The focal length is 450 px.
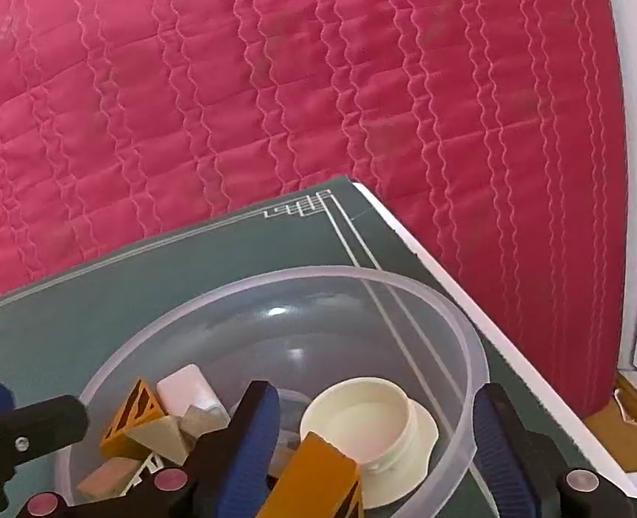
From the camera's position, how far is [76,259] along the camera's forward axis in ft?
1.904

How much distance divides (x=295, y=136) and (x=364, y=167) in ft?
0.335

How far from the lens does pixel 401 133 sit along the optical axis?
0.592 metres

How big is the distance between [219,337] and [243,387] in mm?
44

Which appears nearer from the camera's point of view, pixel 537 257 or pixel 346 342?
pixel 346 342

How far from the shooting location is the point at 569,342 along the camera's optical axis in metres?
0.775

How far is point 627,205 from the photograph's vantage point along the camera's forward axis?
2.279ft

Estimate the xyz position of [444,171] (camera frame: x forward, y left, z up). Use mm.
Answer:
(614, -175, 125)

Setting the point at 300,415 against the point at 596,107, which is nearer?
the point at 300,415

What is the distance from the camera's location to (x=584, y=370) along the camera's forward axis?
0.815 metres

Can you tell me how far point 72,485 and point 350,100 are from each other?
20.78 inches

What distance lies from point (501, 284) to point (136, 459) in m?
0.630

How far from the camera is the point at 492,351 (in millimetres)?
236

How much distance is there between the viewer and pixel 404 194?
0.619 m

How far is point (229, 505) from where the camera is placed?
76 millimetres

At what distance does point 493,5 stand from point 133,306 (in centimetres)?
59.2

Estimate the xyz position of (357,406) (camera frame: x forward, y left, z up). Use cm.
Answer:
(19.6, -1.7, -6.6)

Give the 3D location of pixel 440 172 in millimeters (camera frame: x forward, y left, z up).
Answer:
(614, -170, 122)

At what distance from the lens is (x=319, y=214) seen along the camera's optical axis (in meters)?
0.491

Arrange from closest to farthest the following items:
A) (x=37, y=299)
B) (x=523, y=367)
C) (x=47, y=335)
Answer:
(x=523, y=367) → (x=47, y=335) → (x=37, y=299)

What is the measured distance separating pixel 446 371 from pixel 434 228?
0.433 meters

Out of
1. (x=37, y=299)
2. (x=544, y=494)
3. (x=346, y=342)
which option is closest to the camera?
(x=544, y=494)

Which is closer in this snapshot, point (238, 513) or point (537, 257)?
point (238, 513)
